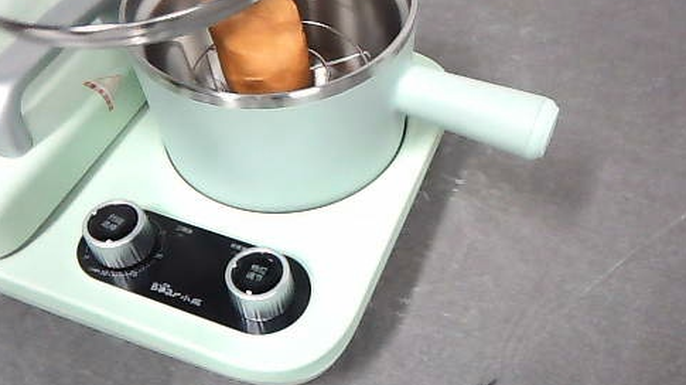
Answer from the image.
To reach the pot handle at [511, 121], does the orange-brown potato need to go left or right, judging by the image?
right
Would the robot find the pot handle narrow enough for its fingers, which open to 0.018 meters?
no
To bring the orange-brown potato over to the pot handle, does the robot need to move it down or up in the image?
down
